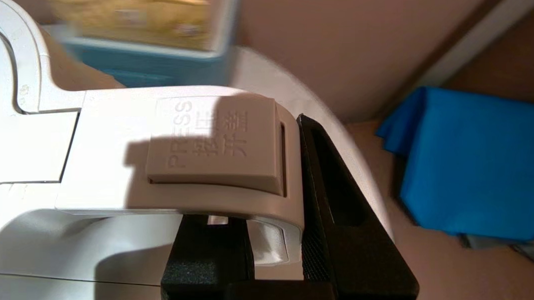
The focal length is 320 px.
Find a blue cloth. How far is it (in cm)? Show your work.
Pixel: (479, 142)
Opposite edges: (459, 233), (480, 95)
Size in the image = √((480 − 459)² + (233 − 95)²) = 140 px
True size ≈ 24.6 cm
Distance = focal length × true size ÷ size in the image = 320 × 24.6 ÷ 140 = 56.2 cm
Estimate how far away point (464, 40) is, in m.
0.507
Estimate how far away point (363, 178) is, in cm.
34.2
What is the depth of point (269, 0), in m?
0.427
